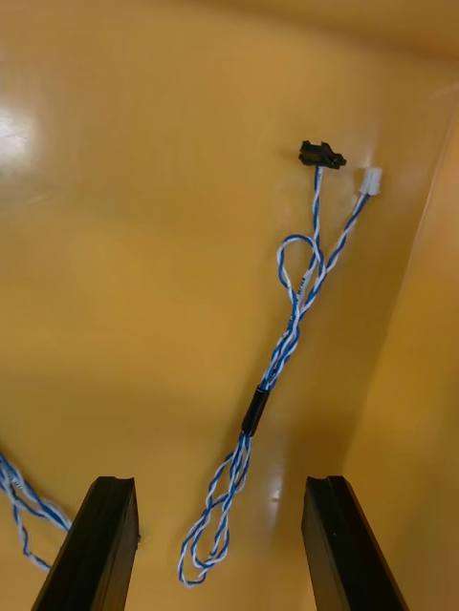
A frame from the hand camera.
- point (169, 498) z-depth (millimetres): 156
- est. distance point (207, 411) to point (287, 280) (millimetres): 60
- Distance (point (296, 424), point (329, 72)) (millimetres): 127
